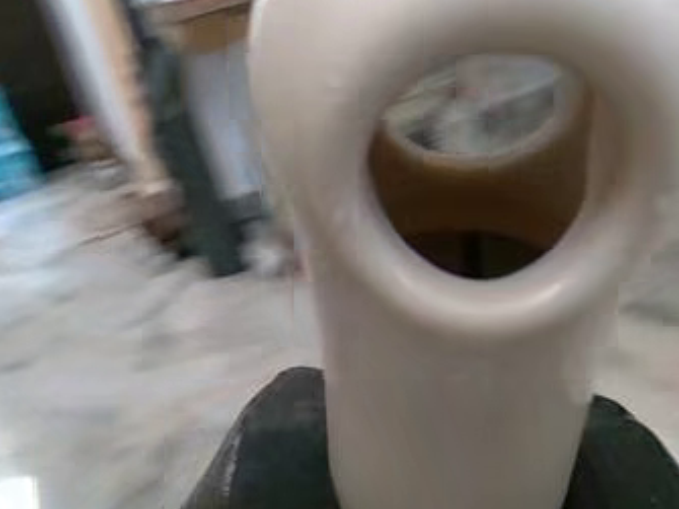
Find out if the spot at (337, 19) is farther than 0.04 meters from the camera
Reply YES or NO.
YES.
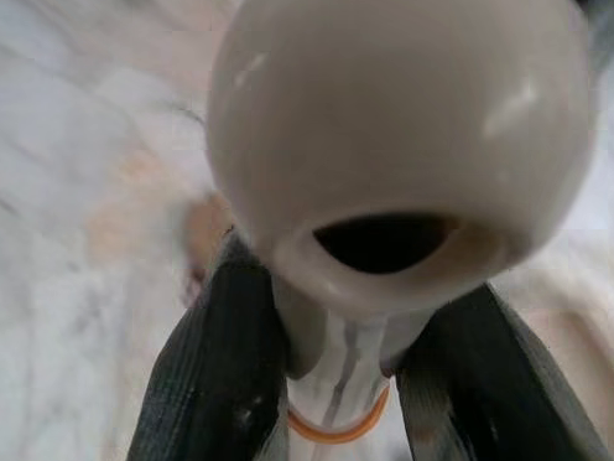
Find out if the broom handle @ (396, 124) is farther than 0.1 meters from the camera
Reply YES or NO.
NO.
